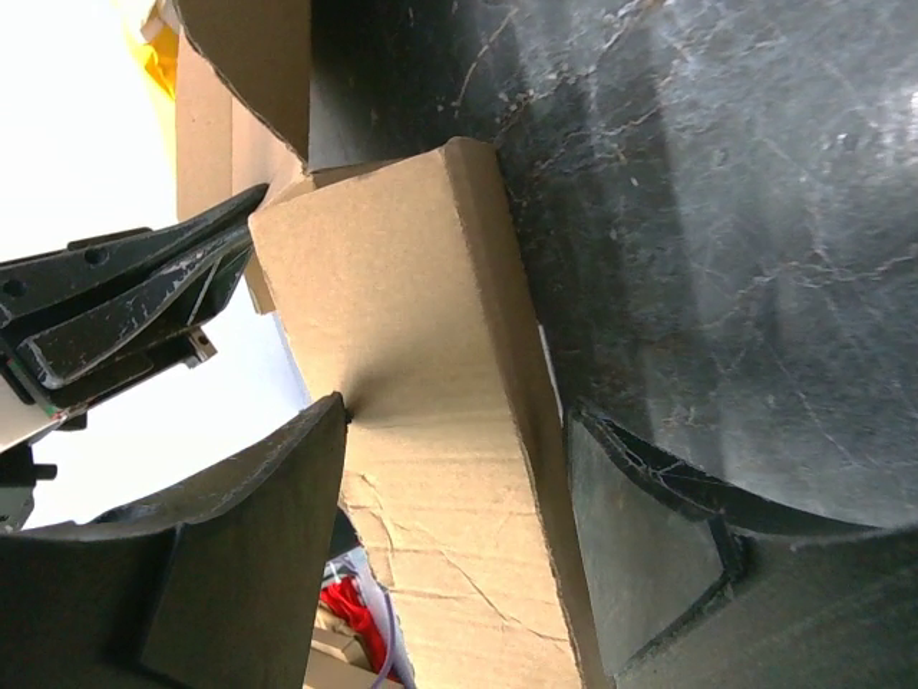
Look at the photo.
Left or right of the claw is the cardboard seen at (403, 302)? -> Left
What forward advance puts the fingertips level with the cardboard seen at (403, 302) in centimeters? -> 1.4cm
